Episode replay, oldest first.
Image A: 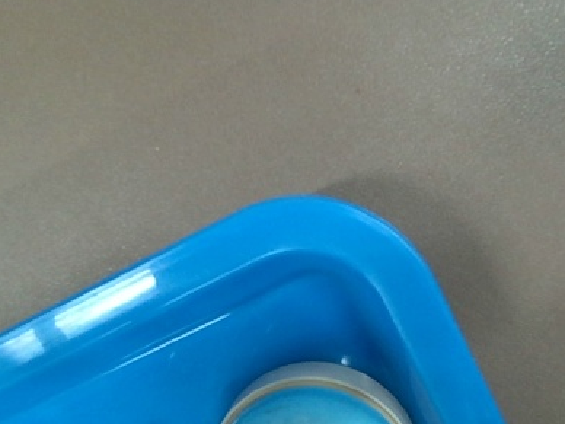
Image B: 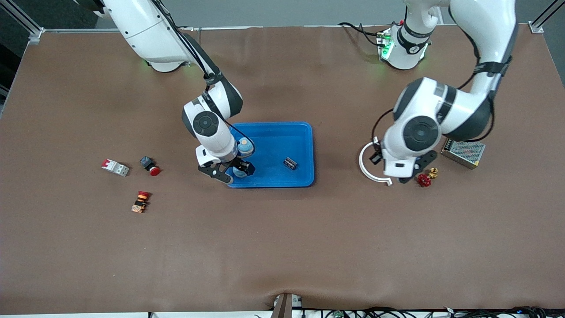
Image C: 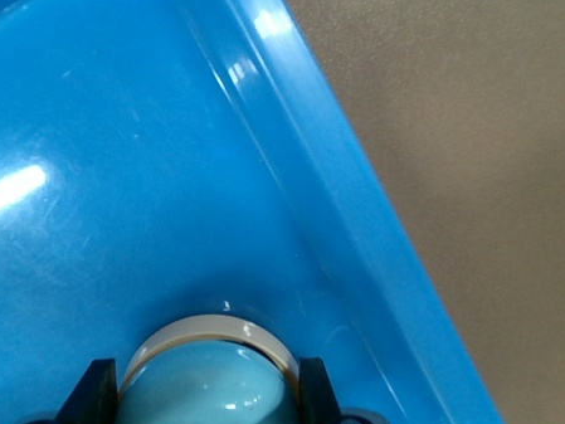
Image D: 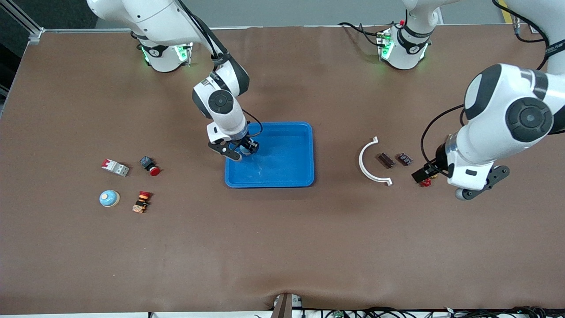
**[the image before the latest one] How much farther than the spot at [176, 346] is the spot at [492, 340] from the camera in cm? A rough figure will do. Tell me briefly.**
About 3 centimeters further away.

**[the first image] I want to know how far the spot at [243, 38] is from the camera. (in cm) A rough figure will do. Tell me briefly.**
17 centimeters.

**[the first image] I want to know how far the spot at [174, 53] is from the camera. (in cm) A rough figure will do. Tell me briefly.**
About 18 centimeters from the camera.

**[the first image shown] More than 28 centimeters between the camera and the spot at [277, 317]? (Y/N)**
N

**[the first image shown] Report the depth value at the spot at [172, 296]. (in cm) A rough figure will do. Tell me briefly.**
15 centimeters.

